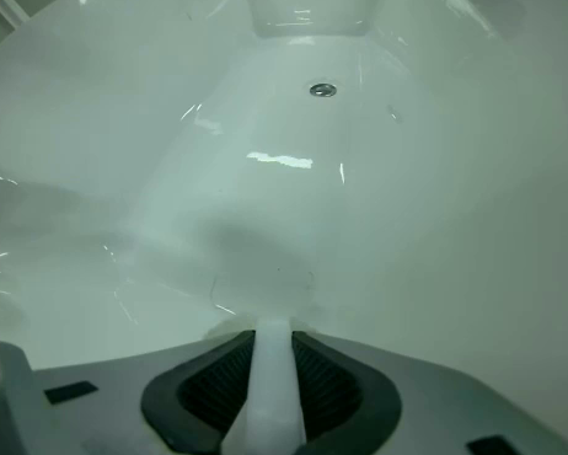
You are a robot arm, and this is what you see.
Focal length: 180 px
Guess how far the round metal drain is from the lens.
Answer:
419 millimetres.
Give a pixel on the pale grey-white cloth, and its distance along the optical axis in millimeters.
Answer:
This photo doesn't show any pale grey-white cloth.
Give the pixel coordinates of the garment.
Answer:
I don't see any garment in this image.
